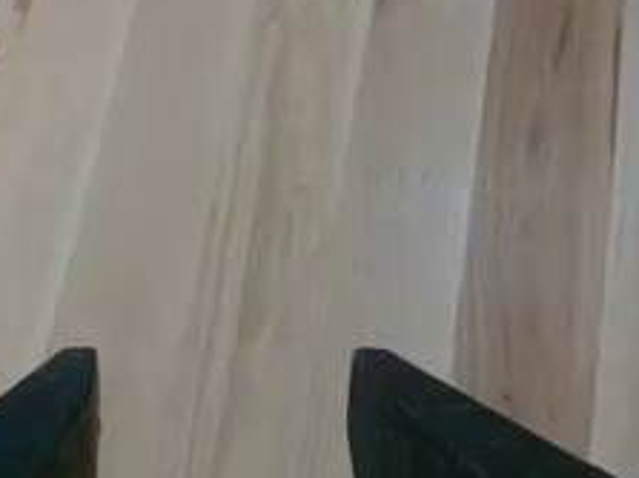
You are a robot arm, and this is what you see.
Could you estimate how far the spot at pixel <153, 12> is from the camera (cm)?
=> ~35.8 centimetres
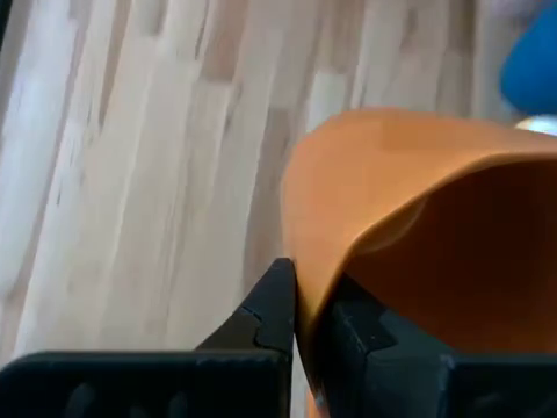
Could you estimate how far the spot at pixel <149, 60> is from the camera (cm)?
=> ~42.0 centimetres
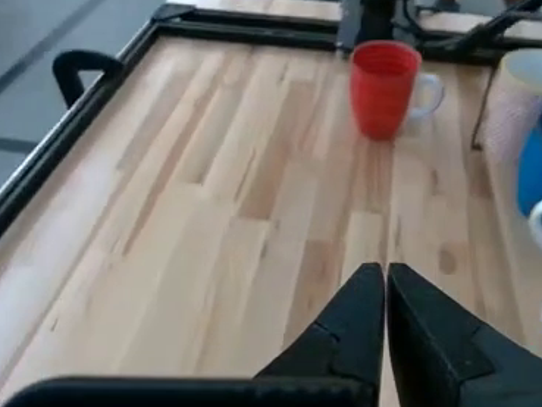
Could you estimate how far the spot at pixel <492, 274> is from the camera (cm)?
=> ~46.5 centimetres
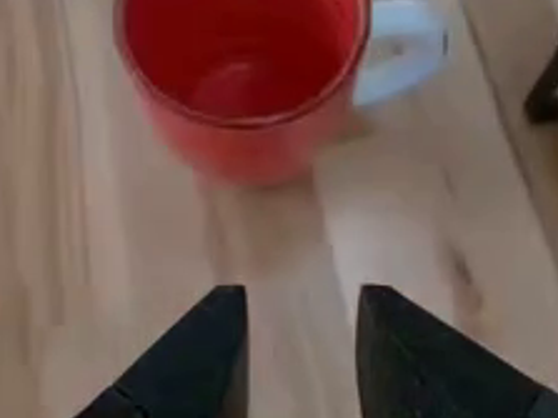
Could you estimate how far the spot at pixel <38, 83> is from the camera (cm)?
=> ~37.6 centimetres
